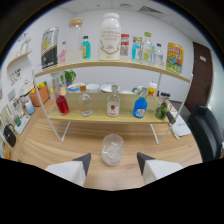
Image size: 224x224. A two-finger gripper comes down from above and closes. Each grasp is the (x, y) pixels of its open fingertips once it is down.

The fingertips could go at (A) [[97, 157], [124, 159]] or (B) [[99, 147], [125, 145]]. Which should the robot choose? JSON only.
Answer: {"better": "B", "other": "slips"}

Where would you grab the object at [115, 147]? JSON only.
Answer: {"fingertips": [[99, 146], [126, 148]]}

